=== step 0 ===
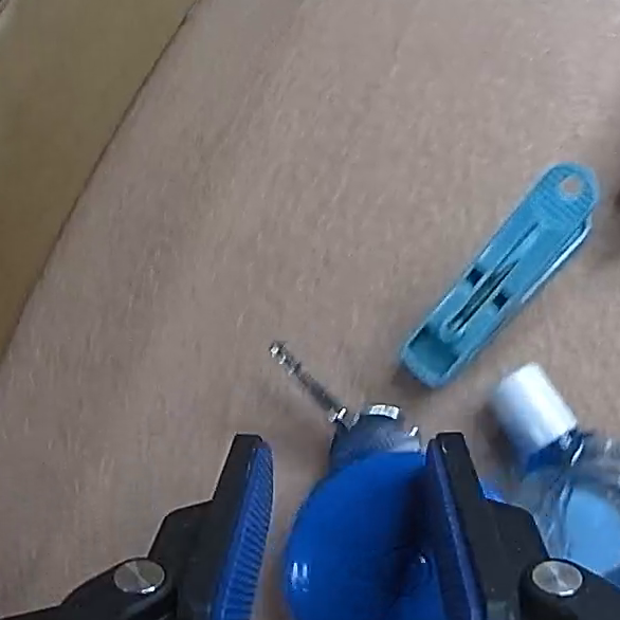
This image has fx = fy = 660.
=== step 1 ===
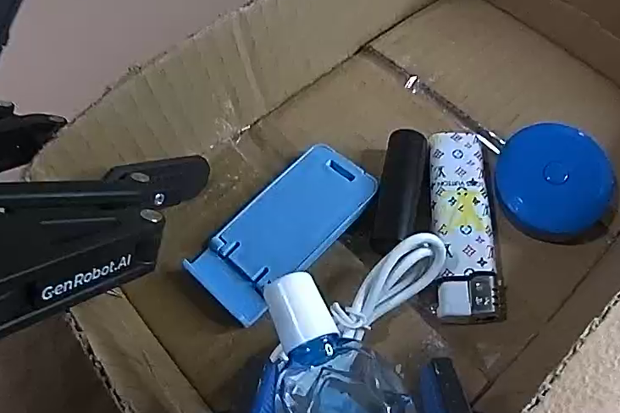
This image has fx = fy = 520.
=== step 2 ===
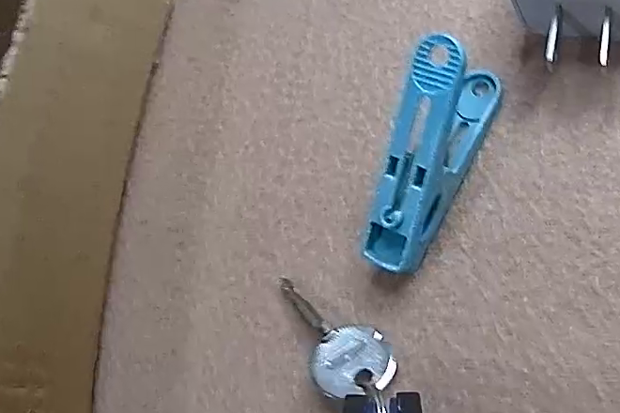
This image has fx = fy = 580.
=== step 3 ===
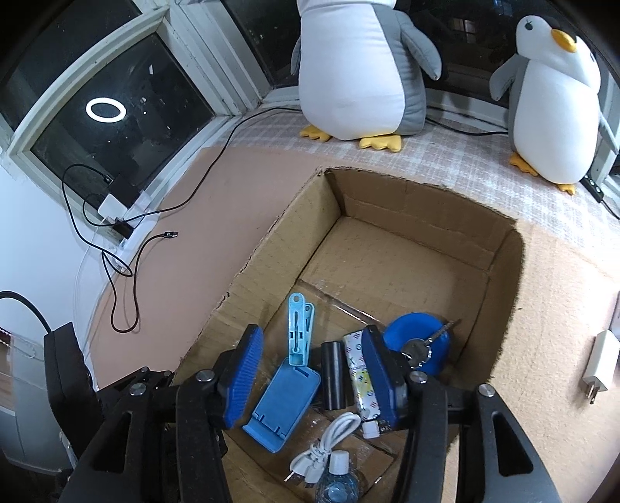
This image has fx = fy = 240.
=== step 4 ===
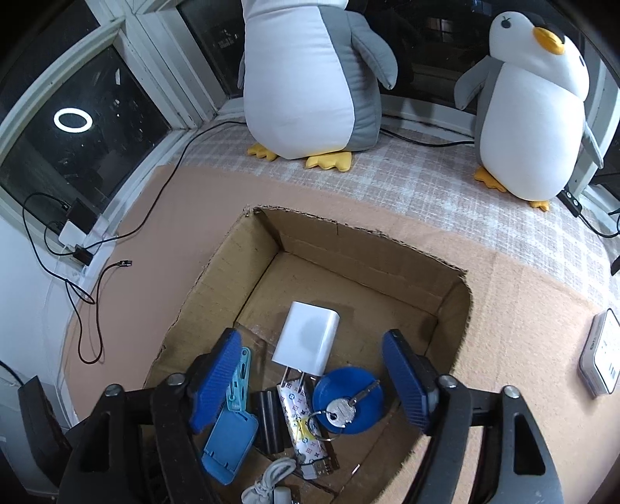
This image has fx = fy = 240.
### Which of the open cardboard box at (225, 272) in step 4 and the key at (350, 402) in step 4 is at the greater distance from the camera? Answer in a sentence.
The open cardboard box is more distant.

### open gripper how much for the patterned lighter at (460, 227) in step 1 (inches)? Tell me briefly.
Somewhere near 1.0 in.

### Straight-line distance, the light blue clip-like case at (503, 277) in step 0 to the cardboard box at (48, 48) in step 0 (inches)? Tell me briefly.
About 4.6 in apart.

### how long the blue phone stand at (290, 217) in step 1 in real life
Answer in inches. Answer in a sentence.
I'd say 3.1 in.

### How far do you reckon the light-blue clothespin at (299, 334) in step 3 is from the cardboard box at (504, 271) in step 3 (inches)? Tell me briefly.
~6.1 in

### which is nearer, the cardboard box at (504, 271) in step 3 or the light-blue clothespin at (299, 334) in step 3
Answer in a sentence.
The cardboard box is closer to the camera.

